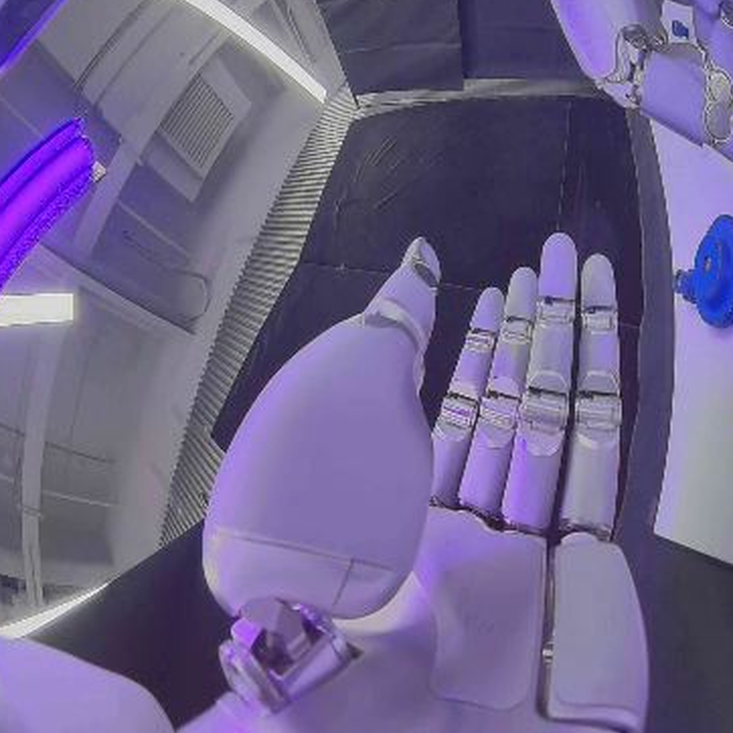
Find the distance between point <401, 207> and the camera.

Estimated at 92.2 centimetres.

At what distance from the camera does point <282, 327> appear?

Estimated at 106.0 centimetres.

Guess how far point <191, 231> is from the lens.

I'd say 168.8 centimetres.

